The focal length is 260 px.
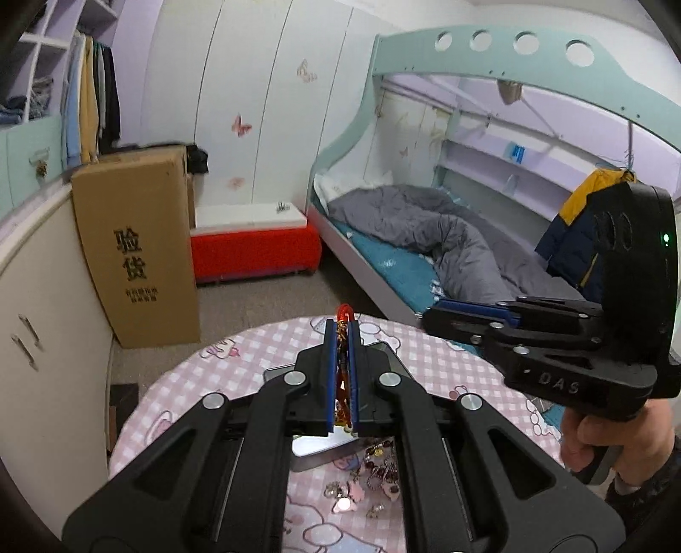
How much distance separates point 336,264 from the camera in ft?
6.167

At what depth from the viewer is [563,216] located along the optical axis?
41.27 inches

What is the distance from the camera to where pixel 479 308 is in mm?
152

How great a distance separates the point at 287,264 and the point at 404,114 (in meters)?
1.373

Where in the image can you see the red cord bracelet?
(341,370)

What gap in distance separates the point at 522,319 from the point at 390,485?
0.209 metres

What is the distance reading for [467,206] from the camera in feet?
6.435

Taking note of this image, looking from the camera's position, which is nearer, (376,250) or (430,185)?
(376,250)

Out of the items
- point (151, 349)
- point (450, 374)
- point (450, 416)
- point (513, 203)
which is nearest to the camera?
point (450, 416)

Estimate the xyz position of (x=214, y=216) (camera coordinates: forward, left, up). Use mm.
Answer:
(1339, 718, 258)

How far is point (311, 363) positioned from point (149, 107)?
1604 millimetres

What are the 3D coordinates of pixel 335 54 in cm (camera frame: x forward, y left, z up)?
(125.6, 4.4, 129.7)

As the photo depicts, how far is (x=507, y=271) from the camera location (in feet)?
3.635

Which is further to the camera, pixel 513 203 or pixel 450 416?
pixel 513 203

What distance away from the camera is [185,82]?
97.9 cm

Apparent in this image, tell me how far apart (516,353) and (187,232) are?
3.765 feet

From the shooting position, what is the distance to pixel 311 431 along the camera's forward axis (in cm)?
6.7

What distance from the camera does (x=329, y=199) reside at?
1542 mm
